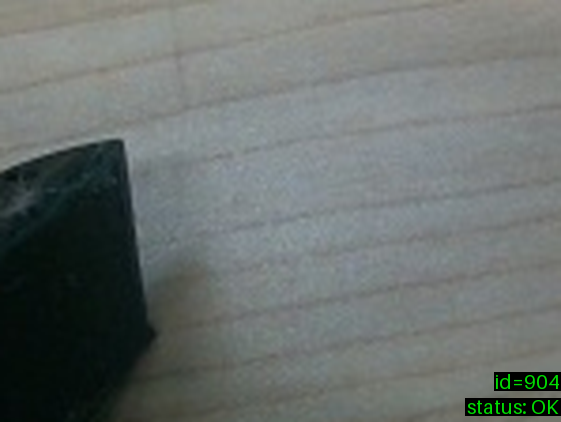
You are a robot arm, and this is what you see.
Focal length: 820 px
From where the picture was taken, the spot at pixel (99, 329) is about 8 cm away.
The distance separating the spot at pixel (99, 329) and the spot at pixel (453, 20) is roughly 6 cm.
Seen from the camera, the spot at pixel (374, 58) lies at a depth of 11 cm.
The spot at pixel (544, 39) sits 11 cm from the camera.
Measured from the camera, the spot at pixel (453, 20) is 11 cm away.
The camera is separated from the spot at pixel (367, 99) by 11 cm.
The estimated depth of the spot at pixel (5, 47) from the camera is 12 cm.
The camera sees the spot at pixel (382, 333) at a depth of 10 cm.
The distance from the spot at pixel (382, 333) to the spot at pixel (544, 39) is 5 cm.
